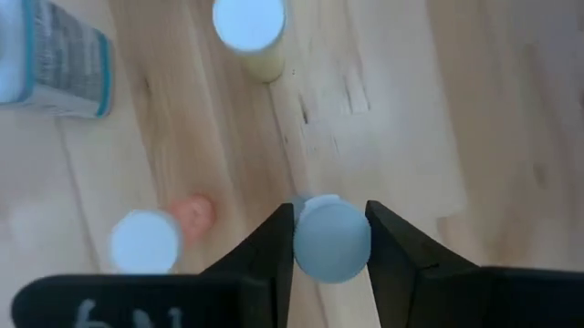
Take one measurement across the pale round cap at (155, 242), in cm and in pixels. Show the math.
True span ≈ 2.6 cm
Endpoints: (110, 242), (181, 242)
Span in the image = 181 - 110 = 71 px
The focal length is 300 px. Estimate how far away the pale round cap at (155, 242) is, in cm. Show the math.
Distance = focal length × true span / span in the image = 300 × 2.6 / 71 = 11.0 cm
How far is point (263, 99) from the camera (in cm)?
17.3
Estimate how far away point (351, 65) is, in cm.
17.2
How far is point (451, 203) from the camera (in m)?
0.175
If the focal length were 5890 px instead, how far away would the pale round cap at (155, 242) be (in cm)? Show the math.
Distance = focal length × true span / span in the image = 5890 × 2.6 / 71 = 215.7 cm
